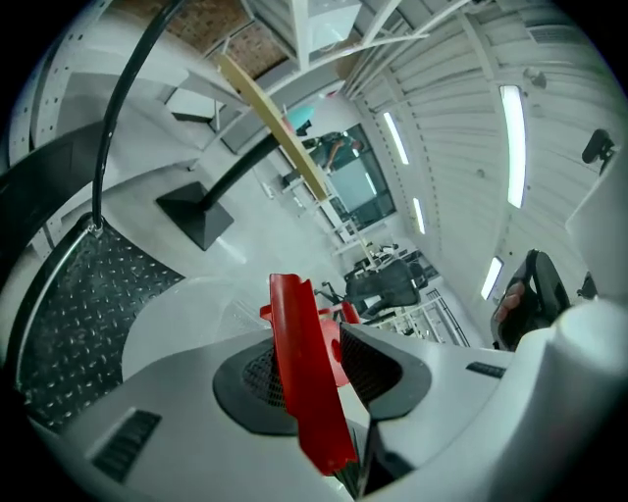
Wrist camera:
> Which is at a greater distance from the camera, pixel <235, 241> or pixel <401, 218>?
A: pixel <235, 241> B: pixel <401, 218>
B
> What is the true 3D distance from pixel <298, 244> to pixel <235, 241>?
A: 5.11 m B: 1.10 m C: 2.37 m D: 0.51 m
B
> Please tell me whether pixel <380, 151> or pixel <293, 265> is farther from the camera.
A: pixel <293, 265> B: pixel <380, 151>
B
